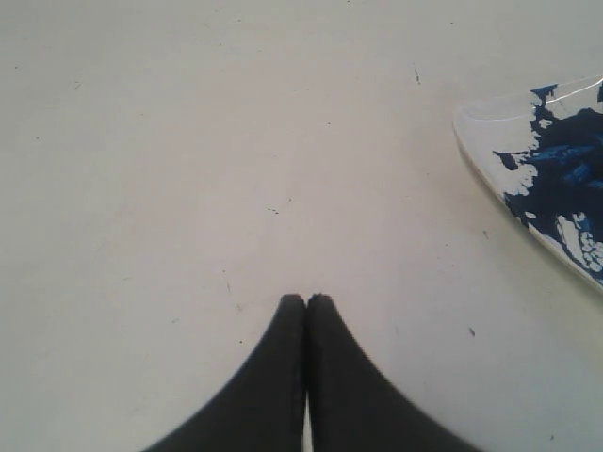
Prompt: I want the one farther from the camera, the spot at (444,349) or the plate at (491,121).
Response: The plate at (491,121) is the more distant one.

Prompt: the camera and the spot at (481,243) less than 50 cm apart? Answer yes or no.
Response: Yes

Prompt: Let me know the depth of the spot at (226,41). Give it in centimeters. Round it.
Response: 48 cm from the camera.

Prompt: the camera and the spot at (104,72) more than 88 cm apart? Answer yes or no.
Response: No

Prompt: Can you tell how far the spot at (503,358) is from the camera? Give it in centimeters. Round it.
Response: Maybe 25 cm.

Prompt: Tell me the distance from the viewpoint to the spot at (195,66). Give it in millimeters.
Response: 448 mm, roughly.

